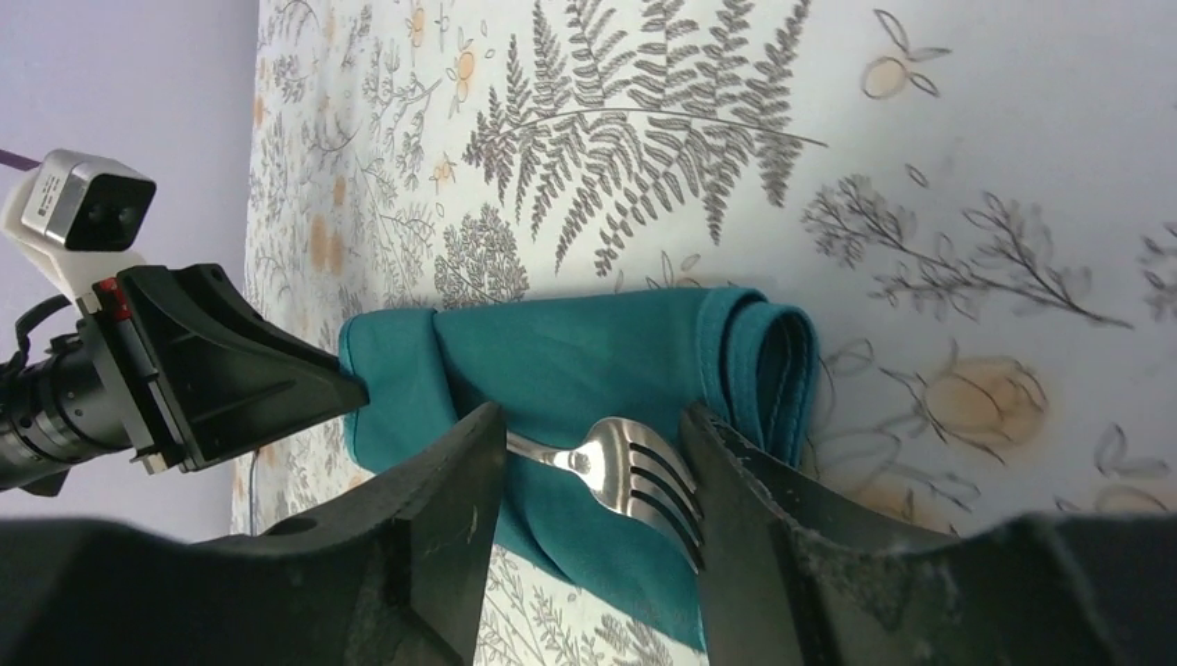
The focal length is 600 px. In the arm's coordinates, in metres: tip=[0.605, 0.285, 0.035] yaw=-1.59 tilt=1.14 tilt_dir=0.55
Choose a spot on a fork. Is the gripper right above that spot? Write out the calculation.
Fork: at (630, 468)
Spot straight below the gripper: (634, 408)
Gap right in the picture ≈ 0.003 m
Gap up in the picture ≈ -0.015 m
Picture right, in the arm's axes = (cos(yaw), sin(yaw)) = (cos(-1.59), sin(-1.59)) = (-0.019, -1.000)
Picture up, in the arm's axes = (-sin(yaw), cos(yaw)) = (1.000, -0.019)
Move = gap right · picture right + gap up · picture up = 0.003 · (-0.019, -1.000) + (-0.015) · (1.000, -0.019) = (-0.015, -0.003) m
Target = tip + move = (0.605, 0.285) + (-0.015, -0.003) = (0.590, 0.282) m
Length of the move = √((-0.015)² + (-0.003)²) = 0.015 m
Lined up (within 0.02 m)? 0.015 < 0.02, so yes
